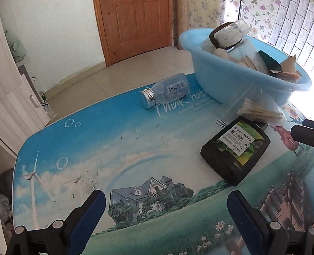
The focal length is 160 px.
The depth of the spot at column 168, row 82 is 10in.
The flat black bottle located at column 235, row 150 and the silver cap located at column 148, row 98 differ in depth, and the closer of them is the flat black bottle.
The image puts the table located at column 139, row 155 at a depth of 8in.
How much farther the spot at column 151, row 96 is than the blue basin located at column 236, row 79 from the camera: 2in.
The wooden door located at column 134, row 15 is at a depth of 51in.
